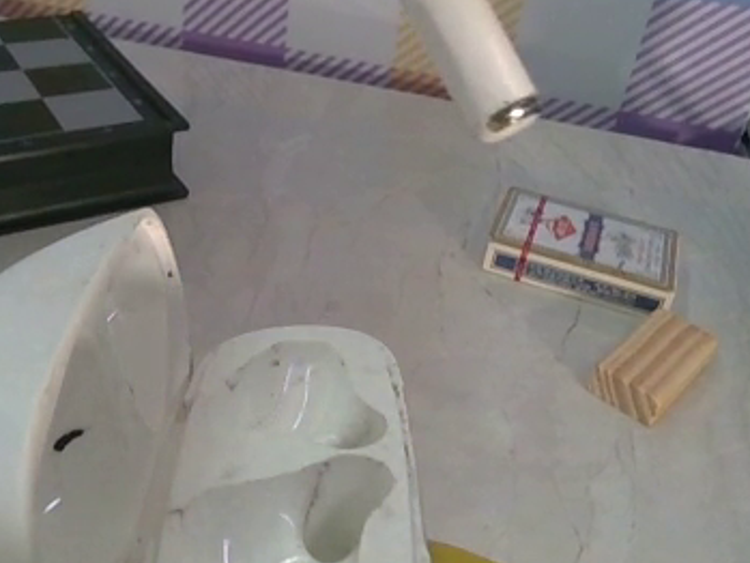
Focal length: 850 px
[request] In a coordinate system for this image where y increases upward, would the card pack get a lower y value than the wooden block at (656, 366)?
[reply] No.
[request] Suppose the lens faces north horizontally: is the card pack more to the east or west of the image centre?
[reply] East.
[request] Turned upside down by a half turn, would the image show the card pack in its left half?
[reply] Yes.
